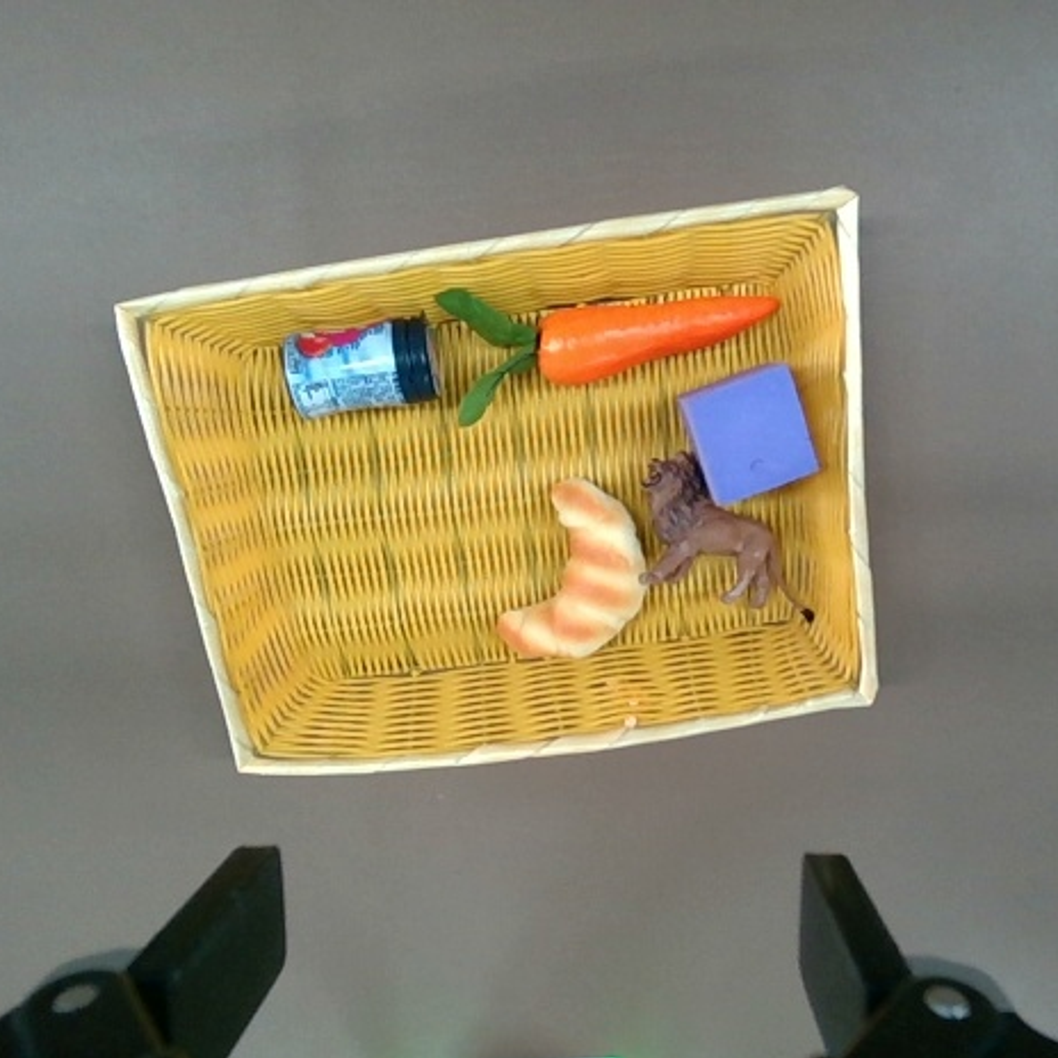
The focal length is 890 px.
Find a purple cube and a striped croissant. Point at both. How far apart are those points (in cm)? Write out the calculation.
Purple cube: pixel (744, 420), depth: about 48.1 cm
Striped croissant: pixel (600, 593), depth: about 52.7 cm
Gap across the image: about 12.4 cm
Depth gap = 52.7 - 48.1 = 4.6 cm
Straight-line distance = sqrt(gap across the image^2 + depth gap^2) = sqrt(12.4^2 + 4.6^2) = 13.2 cm
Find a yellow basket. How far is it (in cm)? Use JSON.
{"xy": [359, 546], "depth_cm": 55.2}
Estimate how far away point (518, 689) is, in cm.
55.9
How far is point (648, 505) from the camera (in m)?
0.547
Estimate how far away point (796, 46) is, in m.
0.487
